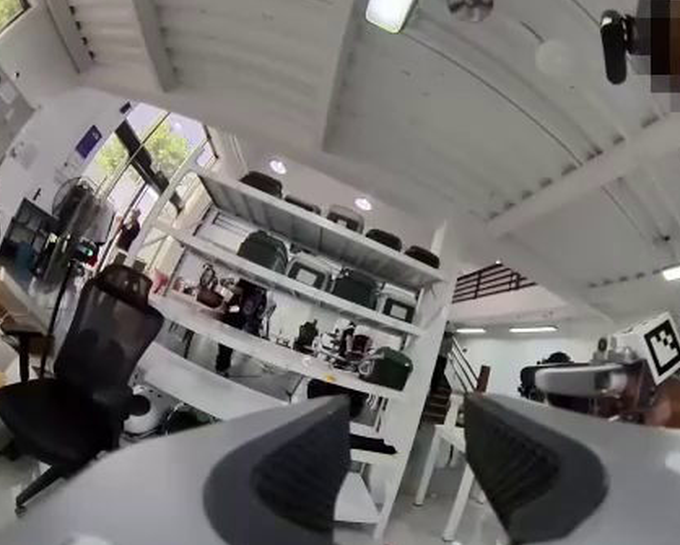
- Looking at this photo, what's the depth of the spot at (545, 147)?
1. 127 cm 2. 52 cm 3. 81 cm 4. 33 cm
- 1. 127 cm
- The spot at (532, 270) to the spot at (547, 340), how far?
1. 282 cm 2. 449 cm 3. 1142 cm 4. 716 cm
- 1. 282 cm
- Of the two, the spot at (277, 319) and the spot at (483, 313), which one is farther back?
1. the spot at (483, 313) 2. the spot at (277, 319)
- 2. the spot at (277, 319)
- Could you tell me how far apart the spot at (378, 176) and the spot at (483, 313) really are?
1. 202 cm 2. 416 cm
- 2. 416 cm
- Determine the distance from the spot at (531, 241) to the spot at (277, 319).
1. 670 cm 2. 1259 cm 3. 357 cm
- 1. 670 cm
